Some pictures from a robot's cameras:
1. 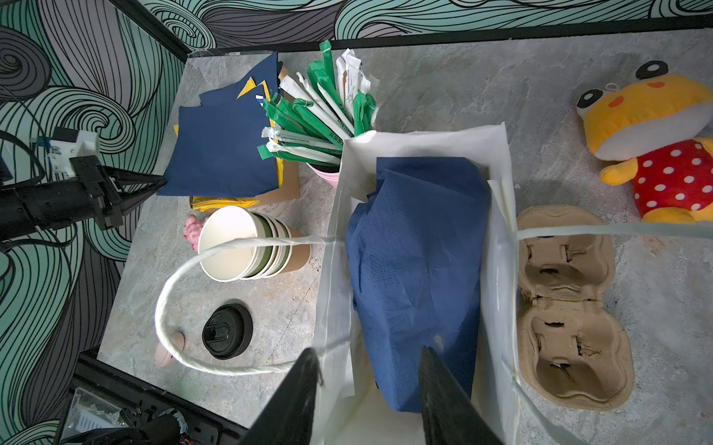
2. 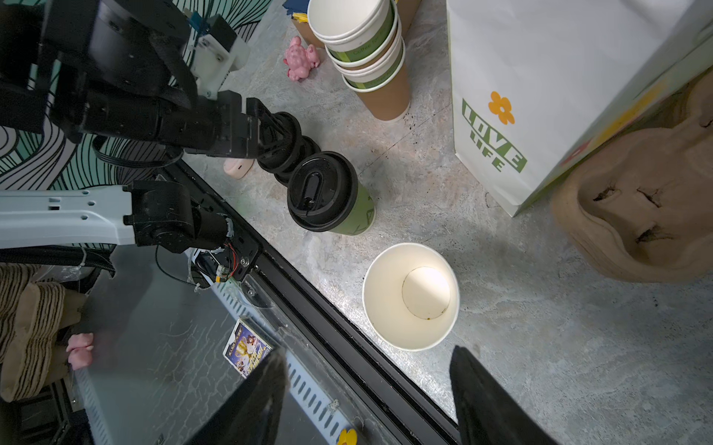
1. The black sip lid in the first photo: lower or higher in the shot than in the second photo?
Lower
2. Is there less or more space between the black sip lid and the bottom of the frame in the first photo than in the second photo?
Less
